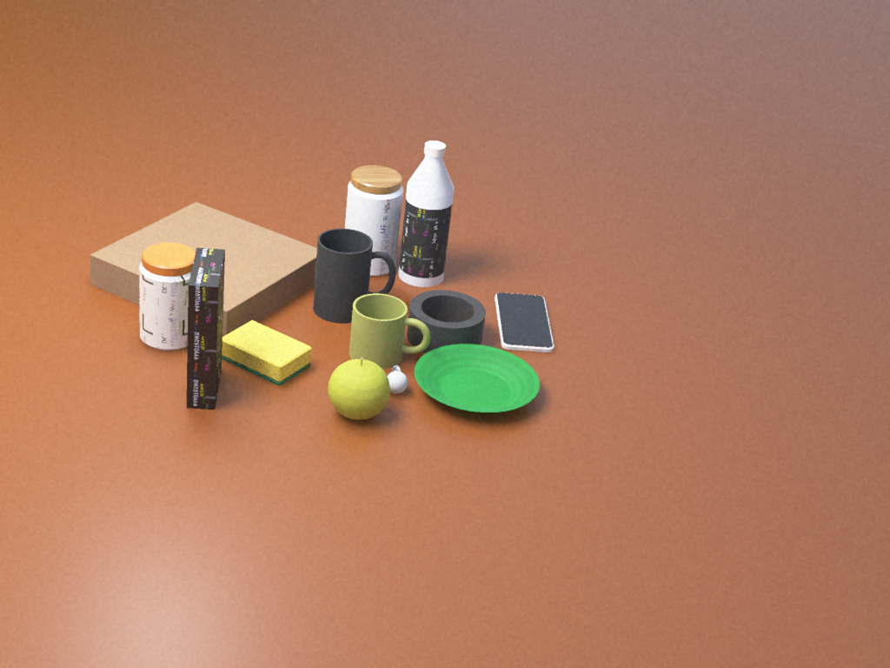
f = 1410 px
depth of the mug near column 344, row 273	197 centimetres
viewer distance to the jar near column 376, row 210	208 centimetres
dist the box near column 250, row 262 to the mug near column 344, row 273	16 centimetres
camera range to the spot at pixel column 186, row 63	282 centimetres
